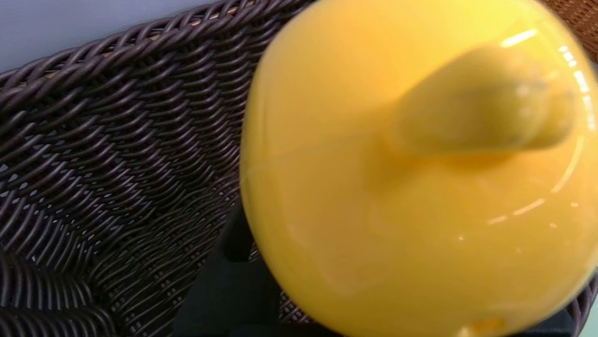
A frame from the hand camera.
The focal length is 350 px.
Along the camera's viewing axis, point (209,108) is 0.190m out.
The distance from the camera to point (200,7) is 0.164m.
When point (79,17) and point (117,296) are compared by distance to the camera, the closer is point (79,17).
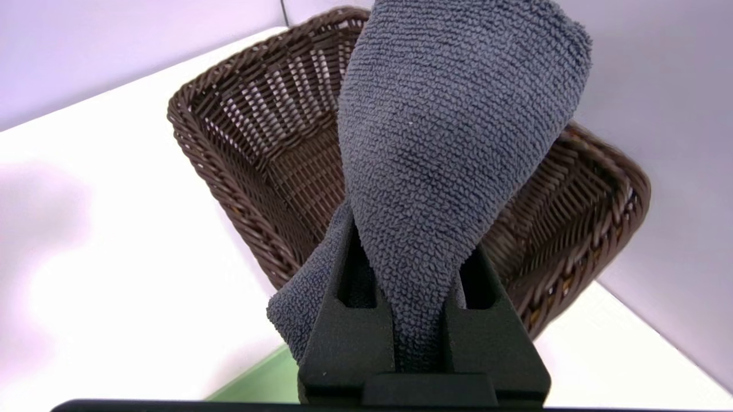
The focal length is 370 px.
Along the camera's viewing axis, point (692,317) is 0.233m out.
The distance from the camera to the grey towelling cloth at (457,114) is 0.072m.
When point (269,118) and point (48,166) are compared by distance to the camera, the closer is point (269,118).
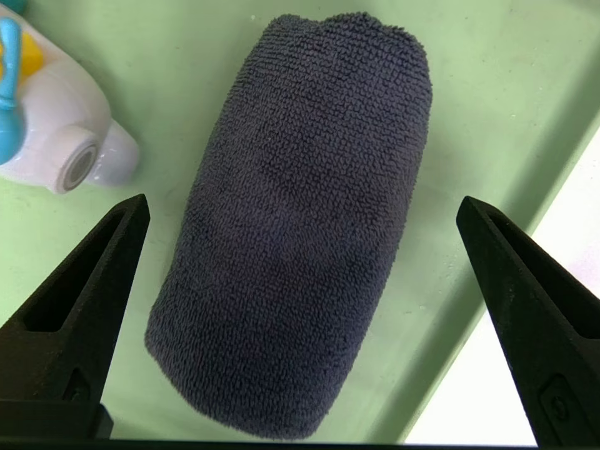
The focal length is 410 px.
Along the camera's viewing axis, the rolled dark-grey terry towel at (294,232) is 0.107m out.
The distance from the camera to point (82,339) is 0.073m.
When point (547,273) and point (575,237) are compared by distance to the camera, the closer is point (547,273).
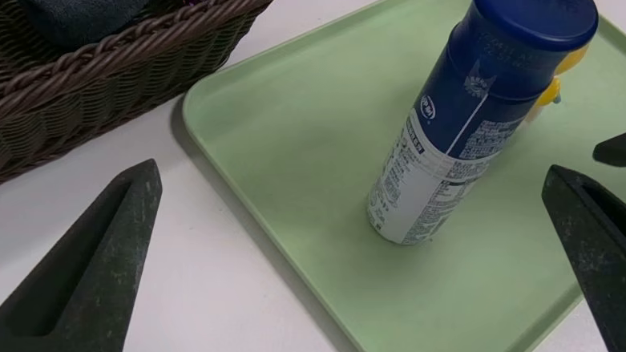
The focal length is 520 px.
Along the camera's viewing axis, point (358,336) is 0.291m out.
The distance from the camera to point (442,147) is 0.243m.
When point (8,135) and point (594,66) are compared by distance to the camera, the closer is point (8,135).
